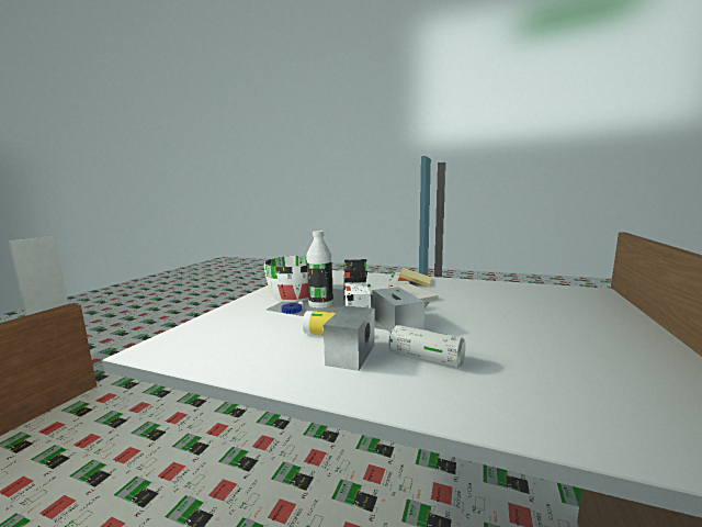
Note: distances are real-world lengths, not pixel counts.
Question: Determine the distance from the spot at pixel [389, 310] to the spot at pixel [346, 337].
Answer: 17.9 cm

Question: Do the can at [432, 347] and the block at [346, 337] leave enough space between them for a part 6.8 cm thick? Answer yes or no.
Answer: No

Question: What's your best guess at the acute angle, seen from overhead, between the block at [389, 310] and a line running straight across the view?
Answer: 71°

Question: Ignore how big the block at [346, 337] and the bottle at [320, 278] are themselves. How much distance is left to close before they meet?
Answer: 22.3 cm

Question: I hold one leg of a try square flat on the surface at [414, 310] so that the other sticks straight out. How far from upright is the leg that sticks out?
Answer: 90°

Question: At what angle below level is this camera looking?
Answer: 12°

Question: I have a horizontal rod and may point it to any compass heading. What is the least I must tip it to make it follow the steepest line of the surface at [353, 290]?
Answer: 2°

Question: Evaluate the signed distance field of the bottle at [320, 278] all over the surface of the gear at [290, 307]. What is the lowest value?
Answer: 3.0 cm

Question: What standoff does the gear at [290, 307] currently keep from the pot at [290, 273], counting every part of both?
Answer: 4.0 cm

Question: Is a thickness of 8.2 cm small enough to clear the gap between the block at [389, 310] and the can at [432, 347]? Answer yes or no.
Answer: No

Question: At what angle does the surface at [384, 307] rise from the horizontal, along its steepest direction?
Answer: 90°

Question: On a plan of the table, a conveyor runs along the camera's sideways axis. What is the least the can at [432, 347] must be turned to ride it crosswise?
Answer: 60°

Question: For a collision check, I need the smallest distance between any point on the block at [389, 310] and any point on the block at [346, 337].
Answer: 5.6 cm

